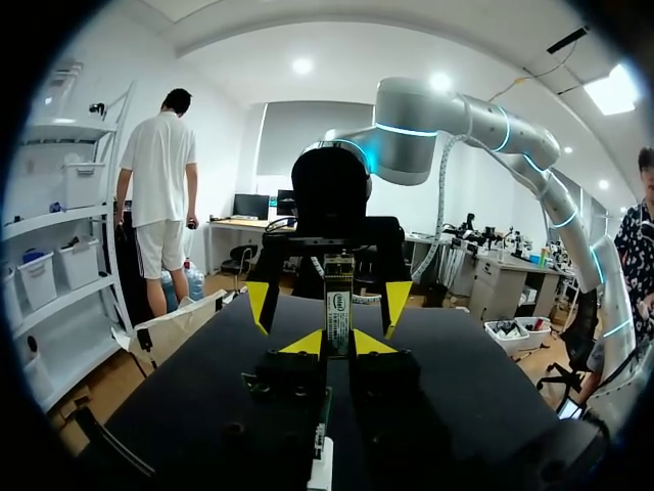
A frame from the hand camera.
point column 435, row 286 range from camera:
219.9 cm
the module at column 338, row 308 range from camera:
11.2 cm
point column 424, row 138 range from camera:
25.4 cm
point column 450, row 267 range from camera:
233.8 cm
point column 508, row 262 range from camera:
147.5 cm
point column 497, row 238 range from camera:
165.7 cm
